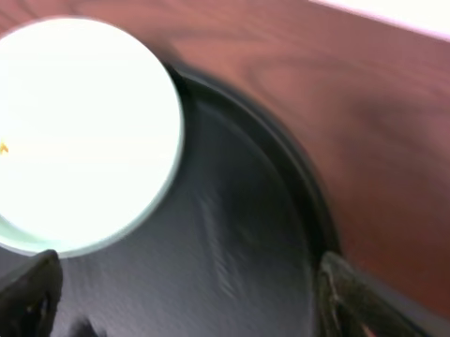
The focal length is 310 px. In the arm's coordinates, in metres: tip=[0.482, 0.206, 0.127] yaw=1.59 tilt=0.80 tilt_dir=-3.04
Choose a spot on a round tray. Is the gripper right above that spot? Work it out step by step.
Round tray: pixel (205, 275)
Going straight down, the gripper lands at: (202, 282)
Gap right in the image ≈ 0.002 m
Gap up in the image ≈ 0.004 m
Image right, in the arm's axes = (cos(yaw), sin(yaw)) = (cos(1.59), sin(1.59)) = (-0.019, 1.000)
Image up, in the arm's axes = (-sin(yaw), cos(yaw)) = (-1.000, -0.019)
Move = gap right * image right + gap up * image up = 0.002 * (-0.019, 1.000) + 0.004 * (-1.000, -0.019) = (-0.004, 0.002) m
Target = tip + move = (0.482, 0.206) + (-0.004, 0.002) = (0.478, 0.208) m
Distance to move = sqrt((-0.004)^2 + 0.002^2) = 0.004 m
Lined up (within 0.02 m)? 0.004 < 0.02, so yes
